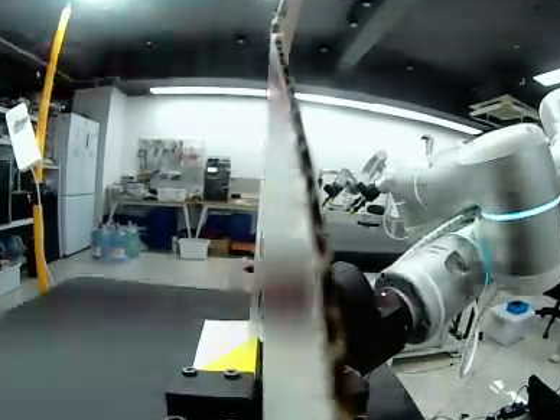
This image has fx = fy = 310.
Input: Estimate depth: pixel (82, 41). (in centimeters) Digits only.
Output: 345
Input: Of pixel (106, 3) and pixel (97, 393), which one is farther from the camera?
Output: pixel (106, 3)
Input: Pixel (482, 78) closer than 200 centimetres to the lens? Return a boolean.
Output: False
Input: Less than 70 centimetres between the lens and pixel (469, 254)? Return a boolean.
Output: True
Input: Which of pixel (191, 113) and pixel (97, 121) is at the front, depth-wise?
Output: pixel (97, 121)
